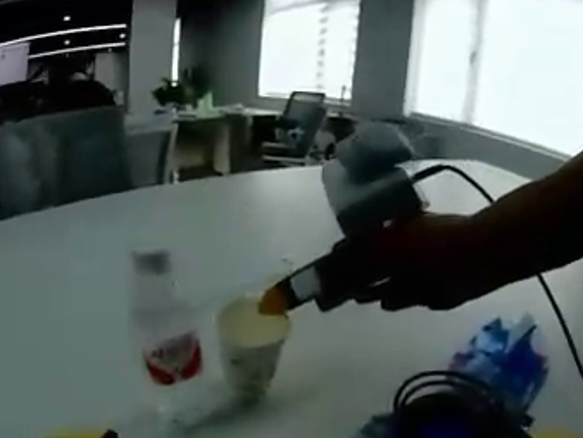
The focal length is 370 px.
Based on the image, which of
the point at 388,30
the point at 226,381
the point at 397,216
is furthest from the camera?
the point at 388,30

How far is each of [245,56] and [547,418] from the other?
5.25 metres

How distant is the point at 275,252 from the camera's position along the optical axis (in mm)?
626

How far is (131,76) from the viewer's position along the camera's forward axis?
15.580 feet

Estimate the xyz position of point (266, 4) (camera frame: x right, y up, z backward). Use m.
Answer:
(-0.407, 2.832, -4.215)

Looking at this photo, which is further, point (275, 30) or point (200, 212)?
point (275, 30)

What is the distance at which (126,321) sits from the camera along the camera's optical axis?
17.79 inches

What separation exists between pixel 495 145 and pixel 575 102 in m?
0.68

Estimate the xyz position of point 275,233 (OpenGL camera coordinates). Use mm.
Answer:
(-31, -28, -695)

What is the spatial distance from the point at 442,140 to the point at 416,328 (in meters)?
2.52

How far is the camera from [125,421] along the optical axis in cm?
30.1

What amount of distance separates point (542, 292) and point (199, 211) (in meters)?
0.71

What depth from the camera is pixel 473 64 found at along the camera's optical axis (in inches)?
89.62

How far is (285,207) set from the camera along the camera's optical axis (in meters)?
0.82

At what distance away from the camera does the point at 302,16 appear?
375.7cm

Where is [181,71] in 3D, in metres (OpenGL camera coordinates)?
(-1.870, 2.483, -5.598)

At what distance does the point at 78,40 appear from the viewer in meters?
4.46

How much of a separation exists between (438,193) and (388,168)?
2.630 feet

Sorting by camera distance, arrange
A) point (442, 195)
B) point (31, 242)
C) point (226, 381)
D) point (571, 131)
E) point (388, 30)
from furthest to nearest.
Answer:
point (388, 30) > point (571, 131) > point (442, 195) > point (31, 242) > point (226, 381)

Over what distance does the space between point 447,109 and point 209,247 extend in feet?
8.27

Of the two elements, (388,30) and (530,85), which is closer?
(530,85)

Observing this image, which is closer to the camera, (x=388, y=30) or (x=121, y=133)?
(x=121, y=133)

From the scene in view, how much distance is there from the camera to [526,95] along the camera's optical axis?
2.00 meters
